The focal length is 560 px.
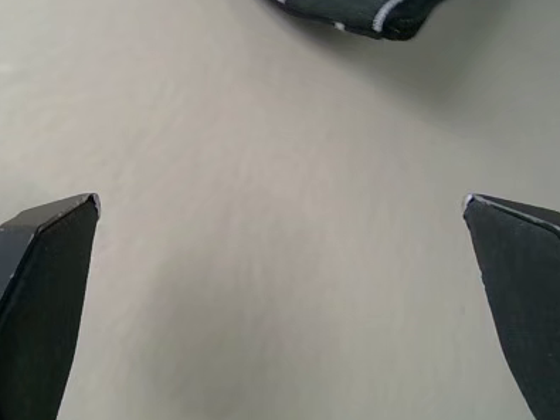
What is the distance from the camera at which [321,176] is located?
161 mm

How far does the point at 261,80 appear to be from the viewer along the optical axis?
0.165 m

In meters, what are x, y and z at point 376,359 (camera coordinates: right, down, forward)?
(0.024, 0.038, 0.147)

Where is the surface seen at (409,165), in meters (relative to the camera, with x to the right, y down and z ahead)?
(0.040, -0.014, 0.180)

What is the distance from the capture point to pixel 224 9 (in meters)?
0.170

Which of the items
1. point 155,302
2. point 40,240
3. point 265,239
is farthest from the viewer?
point 265,239

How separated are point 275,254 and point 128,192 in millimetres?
41

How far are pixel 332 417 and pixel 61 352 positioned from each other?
7.4 centimetres

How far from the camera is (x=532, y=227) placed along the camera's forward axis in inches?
3.34

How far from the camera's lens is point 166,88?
147 mm

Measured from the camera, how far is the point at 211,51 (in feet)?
0.524

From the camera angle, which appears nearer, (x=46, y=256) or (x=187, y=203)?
(x=46, y=256)

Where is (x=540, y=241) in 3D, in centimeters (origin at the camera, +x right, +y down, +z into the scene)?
(3.7, 0.5, 8.3)

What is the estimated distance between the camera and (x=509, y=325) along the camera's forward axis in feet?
0.299

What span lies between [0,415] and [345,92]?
0.142 meters

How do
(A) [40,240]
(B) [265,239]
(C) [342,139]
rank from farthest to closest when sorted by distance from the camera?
(C) [342,139], (B) [265,239], (A) [40,240]

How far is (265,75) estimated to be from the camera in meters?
0.166

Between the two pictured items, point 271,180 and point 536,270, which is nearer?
point 536,270

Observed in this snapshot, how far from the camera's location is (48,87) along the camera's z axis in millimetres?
130

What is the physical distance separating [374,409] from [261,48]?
107 mm

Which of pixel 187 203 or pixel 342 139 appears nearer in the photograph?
pixel 187 203

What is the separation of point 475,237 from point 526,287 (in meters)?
0.019
